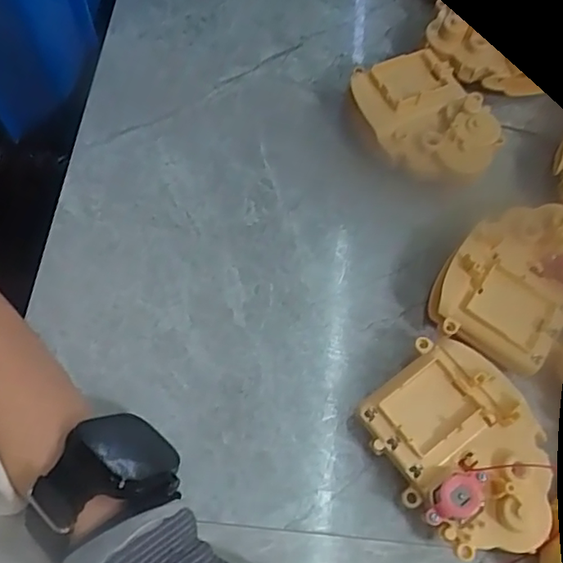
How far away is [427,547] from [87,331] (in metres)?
0.21

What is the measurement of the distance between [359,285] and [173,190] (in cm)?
12.9

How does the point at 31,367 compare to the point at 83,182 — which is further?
the point at 83,182

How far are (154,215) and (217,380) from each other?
0.361 ft

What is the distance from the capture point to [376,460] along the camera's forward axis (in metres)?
0.30

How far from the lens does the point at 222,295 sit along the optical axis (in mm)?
336

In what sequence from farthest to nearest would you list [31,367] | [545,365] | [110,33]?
[110,33] > [545,365] > [31,367]

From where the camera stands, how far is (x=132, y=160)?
1.217 ft

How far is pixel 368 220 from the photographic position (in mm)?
363

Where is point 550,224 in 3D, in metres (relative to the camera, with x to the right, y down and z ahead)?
(0.151, -0.032, 0.326)

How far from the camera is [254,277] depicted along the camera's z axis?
34.2cm

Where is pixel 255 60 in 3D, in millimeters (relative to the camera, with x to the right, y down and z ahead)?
(-19, -160, 420)

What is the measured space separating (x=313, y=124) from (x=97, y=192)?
0.15m

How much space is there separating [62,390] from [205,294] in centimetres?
9.9

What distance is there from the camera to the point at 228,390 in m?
0.31

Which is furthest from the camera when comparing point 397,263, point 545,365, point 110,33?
point 110,33

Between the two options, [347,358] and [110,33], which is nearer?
[347,358]

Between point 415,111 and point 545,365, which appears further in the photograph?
point 415,111

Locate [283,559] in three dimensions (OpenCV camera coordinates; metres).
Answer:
(0.001, 0.136, 0.284)

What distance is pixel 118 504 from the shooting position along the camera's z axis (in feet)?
0.80

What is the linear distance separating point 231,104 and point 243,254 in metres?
0.12

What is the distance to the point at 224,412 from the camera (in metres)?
0.31

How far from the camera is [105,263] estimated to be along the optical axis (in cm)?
34.1
